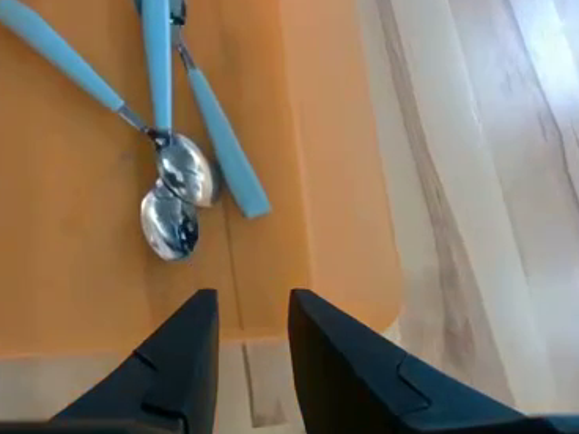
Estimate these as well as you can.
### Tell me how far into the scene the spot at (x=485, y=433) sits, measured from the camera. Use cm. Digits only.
4.8

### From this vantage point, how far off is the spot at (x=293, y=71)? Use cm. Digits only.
31.0

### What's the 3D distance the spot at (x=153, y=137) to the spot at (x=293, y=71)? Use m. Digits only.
0.098

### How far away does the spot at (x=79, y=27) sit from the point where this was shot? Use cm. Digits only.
27.2

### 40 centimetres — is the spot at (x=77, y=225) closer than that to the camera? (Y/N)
Y

